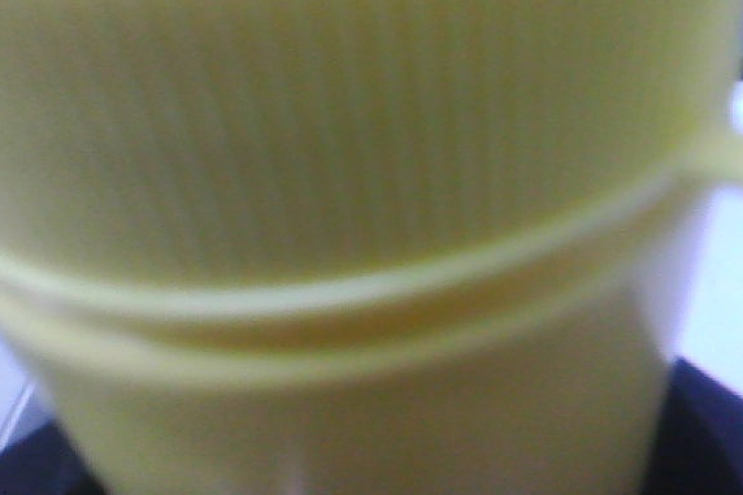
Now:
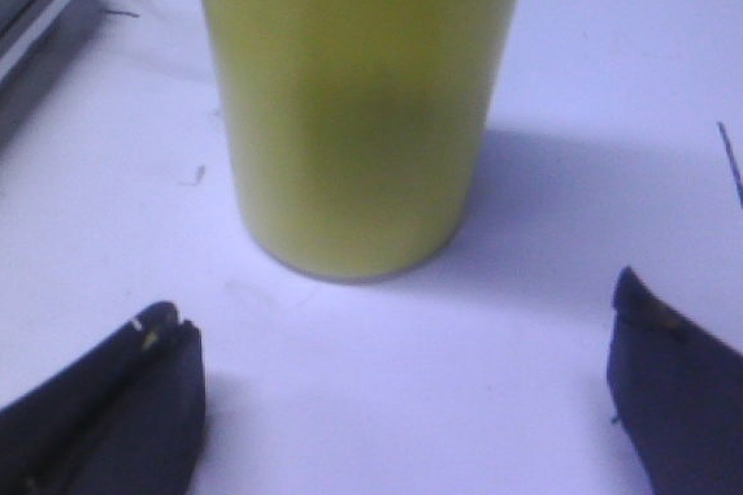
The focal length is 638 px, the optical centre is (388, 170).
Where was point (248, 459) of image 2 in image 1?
out of view
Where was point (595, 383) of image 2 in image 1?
out of view
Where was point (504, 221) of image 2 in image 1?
out of view
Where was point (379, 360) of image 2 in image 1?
out of view
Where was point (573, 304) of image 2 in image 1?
out of view
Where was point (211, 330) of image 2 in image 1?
out of view
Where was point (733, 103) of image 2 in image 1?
out of view
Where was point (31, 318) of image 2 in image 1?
out of view
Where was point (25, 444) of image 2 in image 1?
on the gripper
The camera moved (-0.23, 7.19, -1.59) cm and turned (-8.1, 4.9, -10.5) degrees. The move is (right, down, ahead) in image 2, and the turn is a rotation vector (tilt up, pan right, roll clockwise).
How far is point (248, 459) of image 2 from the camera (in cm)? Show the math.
Same point in image 1: out of view, so can't triangulate
Depth ≈ 13.0 cm
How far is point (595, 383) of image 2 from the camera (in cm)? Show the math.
Same point in image 1: out of view, so can't triangulate
Depth ≈ 14.6 cm
